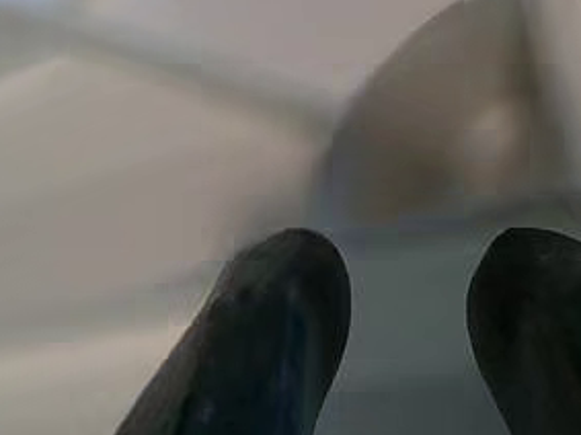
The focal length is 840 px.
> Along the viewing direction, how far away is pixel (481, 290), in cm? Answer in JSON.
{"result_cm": 9.4}
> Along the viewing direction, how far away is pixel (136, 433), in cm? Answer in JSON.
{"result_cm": 7.1}
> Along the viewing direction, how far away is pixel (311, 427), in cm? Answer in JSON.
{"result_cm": 7.6}
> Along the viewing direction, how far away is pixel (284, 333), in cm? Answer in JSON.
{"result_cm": 7.7}
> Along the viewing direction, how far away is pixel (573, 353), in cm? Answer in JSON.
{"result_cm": 7.1}
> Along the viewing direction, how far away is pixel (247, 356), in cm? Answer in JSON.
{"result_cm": 7.3}
